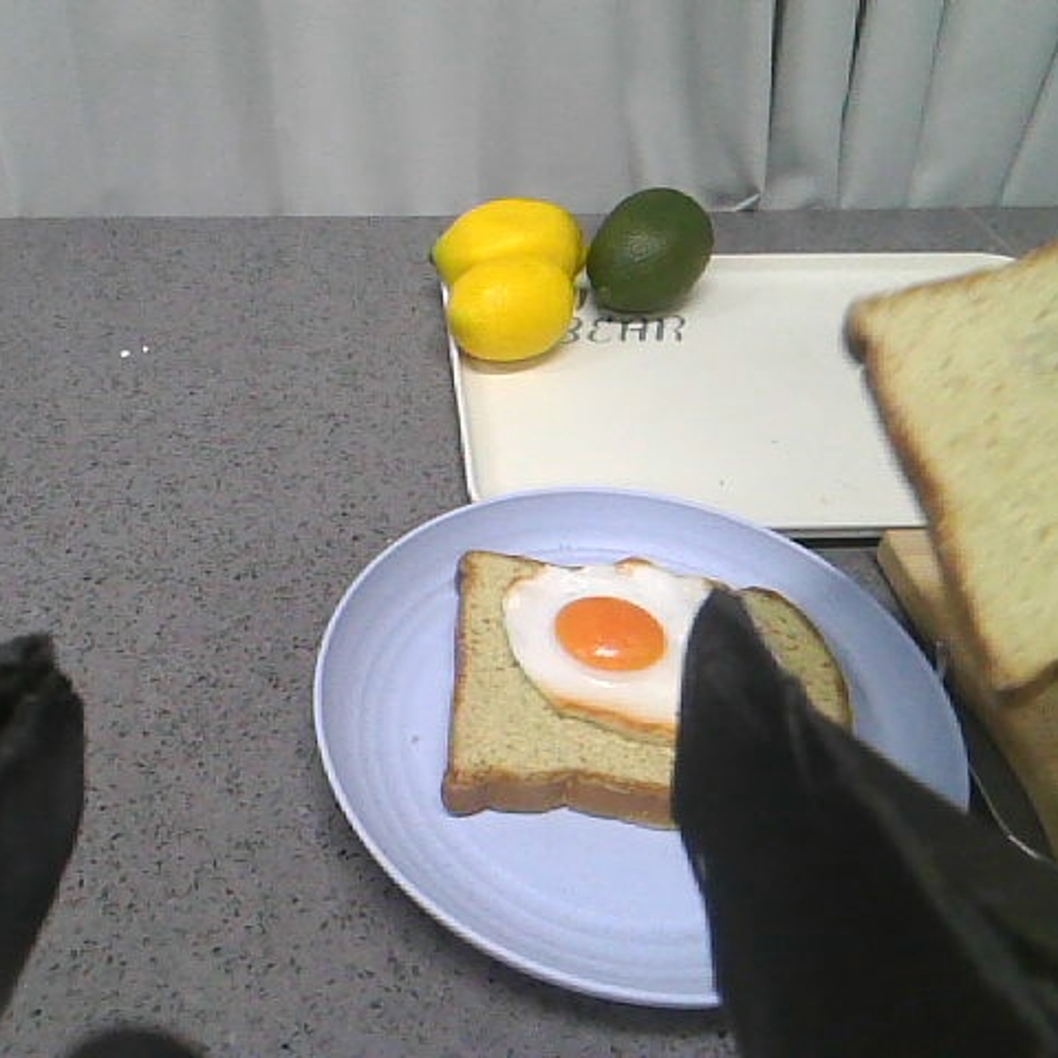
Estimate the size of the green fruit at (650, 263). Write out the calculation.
True size: about 7.0 cm
Edges: (650, 190), (650, 311)
Size in pixels = 311 - 190 = 121 px
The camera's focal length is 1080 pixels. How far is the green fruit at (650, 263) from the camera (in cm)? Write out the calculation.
Distance = focal length * true size / size in pixels = 1080 * 7.0 / 121 = 62.5 cm
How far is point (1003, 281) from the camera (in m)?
0.303
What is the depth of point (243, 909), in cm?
35.2
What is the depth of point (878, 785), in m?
0.081
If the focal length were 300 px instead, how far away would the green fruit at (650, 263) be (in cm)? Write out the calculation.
Distance = focal length * true size / size in pixels = 300 * 7.0 / 121 = 17.4 cm
